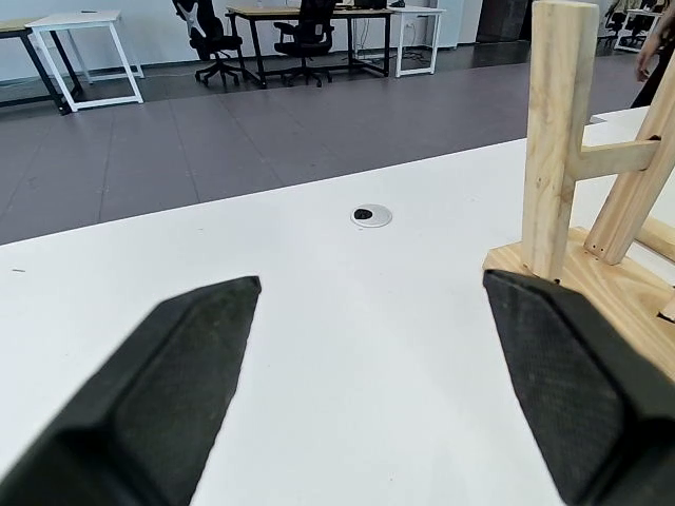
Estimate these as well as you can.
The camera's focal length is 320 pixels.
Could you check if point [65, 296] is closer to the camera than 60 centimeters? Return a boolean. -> true
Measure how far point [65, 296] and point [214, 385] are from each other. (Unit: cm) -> about 37.4 centimeters
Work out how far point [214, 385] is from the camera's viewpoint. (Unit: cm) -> about 7.3 centimeters
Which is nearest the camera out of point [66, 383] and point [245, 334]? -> point [245, 334]
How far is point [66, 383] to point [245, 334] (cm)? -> about 28.1 centimeters
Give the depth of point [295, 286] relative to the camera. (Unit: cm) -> about 35.3 centimeters
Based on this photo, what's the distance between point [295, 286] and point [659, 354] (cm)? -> about 32.9 centimeters
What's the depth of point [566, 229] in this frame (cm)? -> about 25.8 centimeters
